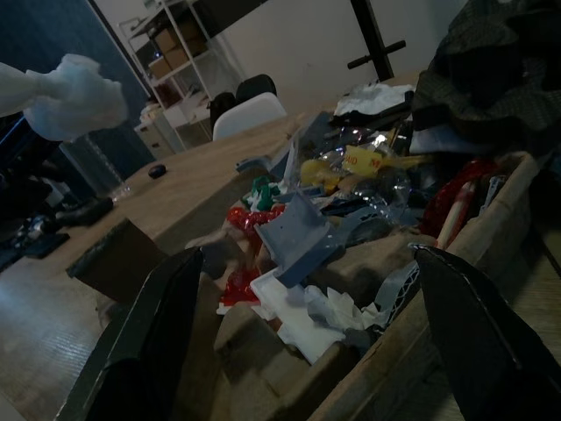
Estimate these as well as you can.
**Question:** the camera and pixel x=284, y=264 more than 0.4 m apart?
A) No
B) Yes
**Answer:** A) No

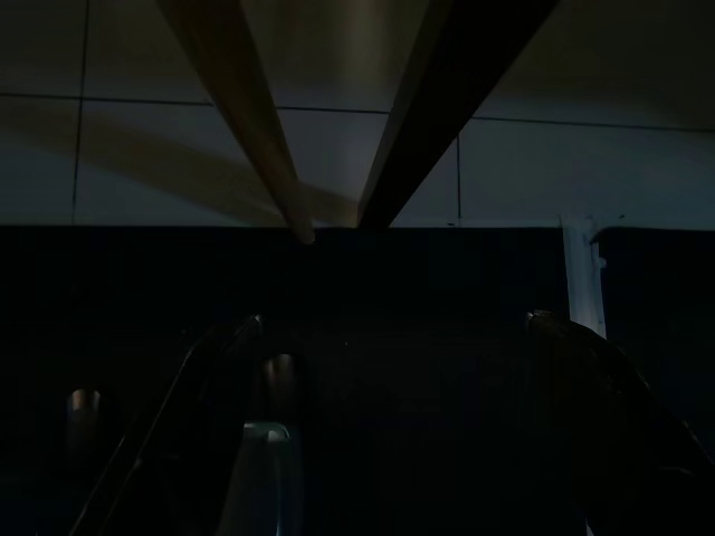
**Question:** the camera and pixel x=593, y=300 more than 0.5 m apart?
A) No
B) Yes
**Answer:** B) Yes

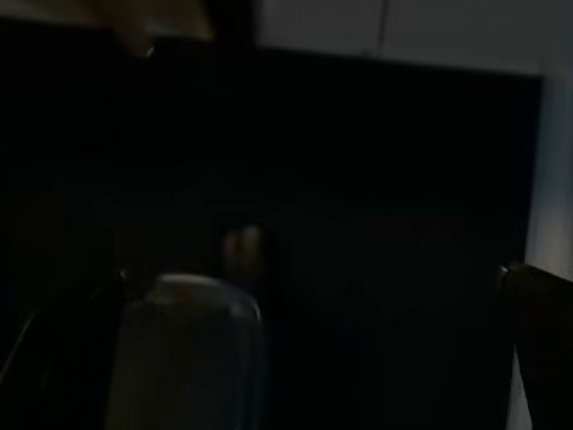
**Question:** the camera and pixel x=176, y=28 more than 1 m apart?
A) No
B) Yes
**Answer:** A) No

